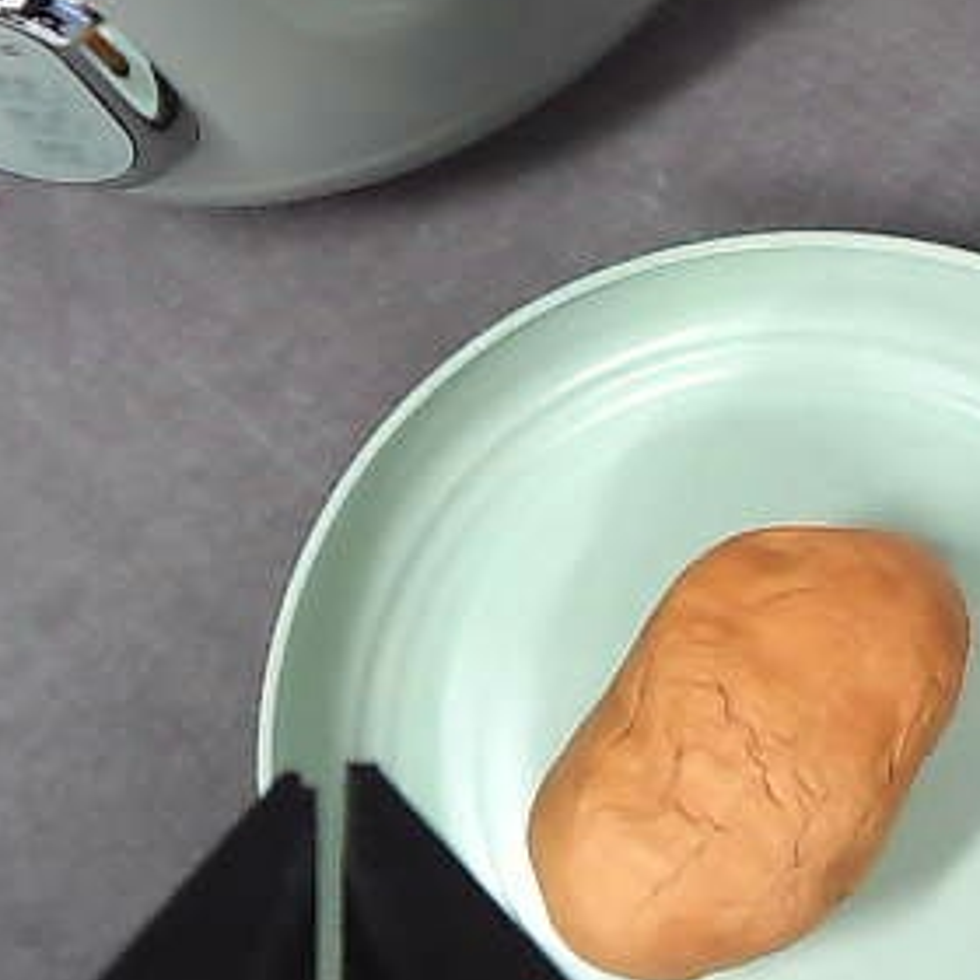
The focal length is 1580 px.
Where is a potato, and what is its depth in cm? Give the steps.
Position in the image: (719, 806)
Edge pixels: (610, 969), (894, 537)
Size in the image = √((894 - 610)² + (969 - 537)²) = 517 px
Actual size ≈ 8.8 cm
Depth = focal length · actual size / size in the image = 1580 · 8.8 / 517 = 26.9 cm
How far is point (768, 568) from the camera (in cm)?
26.6
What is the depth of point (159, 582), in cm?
36.5
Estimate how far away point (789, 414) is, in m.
0.322
